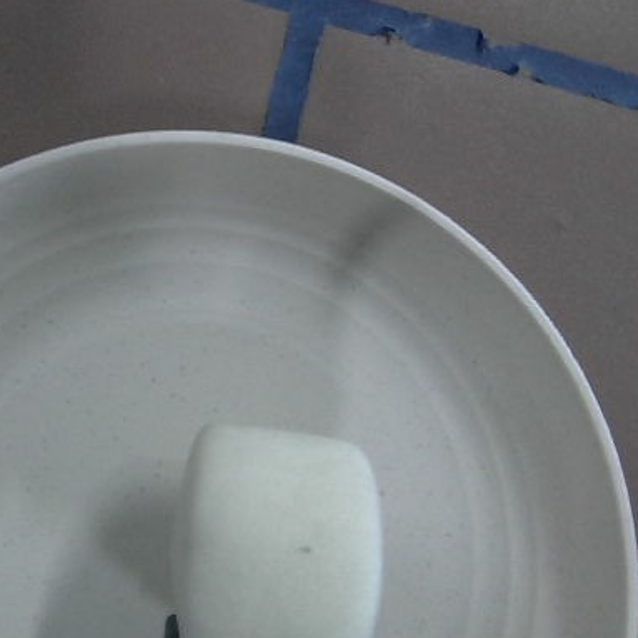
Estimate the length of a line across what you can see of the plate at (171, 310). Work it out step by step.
Physical span ≈ 10.9 cm
Edges: (171, 132), (171, 592)
Span in pixels = 592 − 132 = 460 px
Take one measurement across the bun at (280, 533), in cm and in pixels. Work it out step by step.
Physical span ≈ 3.7 cm
Edges: (175, 533), (382, 533)
Span in pixels = 382 − 175 = 207 px
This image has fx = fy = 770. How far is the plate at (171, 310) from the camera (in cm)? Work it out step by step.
Depth = focal length × physical span / span in pixels = 770 × 10.9 / 460 = 18.2 cm
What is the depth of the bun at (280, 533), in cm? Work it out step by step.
Depth = focal length × physical span / span in pixels = 770 × 3.7 / 207 = 13.8 cm
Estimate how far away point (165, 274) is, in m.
0.192
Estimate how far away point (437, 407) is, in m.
0.194
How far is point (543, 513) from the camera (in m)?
0.188
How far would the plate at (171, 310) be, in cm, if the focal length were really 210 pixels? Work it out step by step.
Depth = focal length × physical span / span in pixels = 210 × 10.9 / 460 = 5.0 cm
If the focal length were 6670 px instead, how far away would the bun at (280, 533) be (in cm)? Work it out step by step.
Depth = focal length × physical span / span in pixels = 6670 × 3.7 / 207 = 119.2 cm
